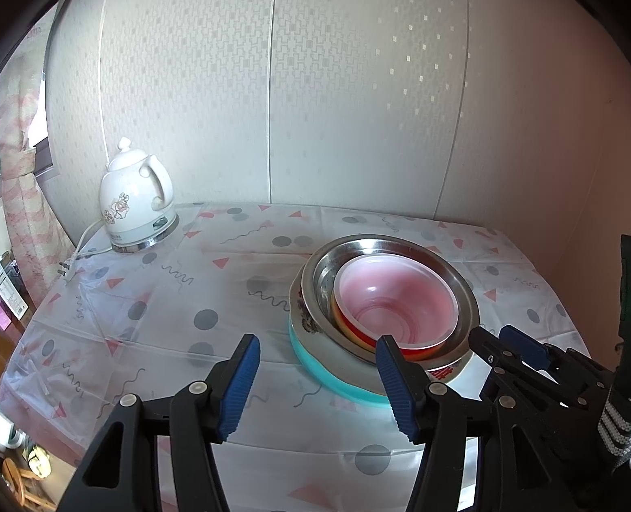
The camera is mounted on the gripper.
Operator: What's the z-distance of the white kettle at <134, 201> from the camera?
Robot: approx. 32.6cm
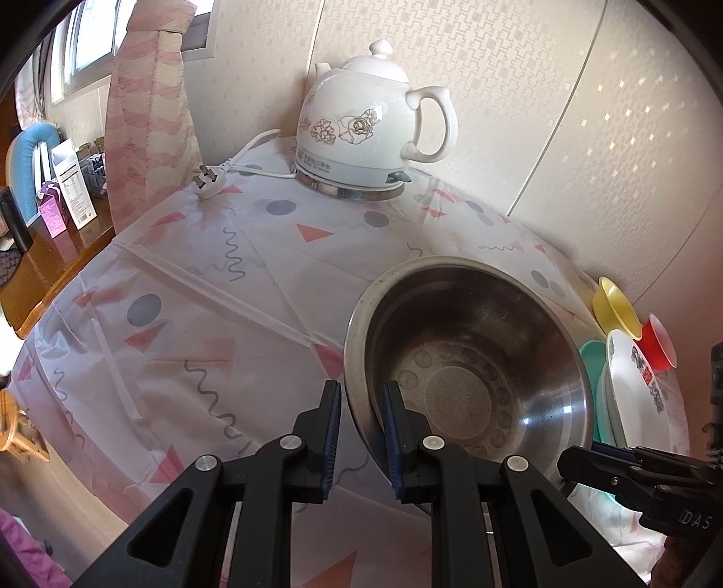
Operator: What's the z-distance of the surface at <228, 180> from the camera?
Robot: approx. 28.2cm
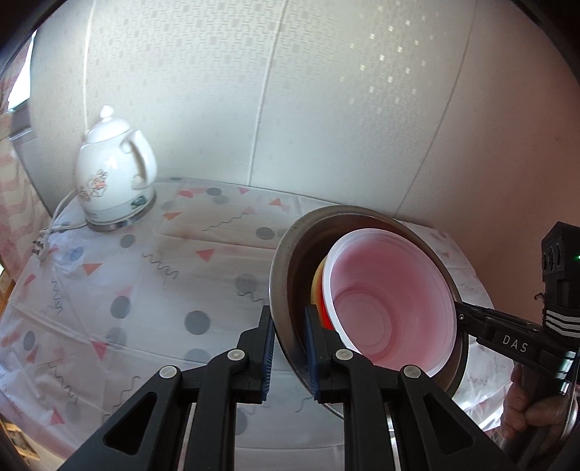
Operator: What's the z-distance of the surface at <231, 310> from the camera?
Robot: approx. 25.4cm
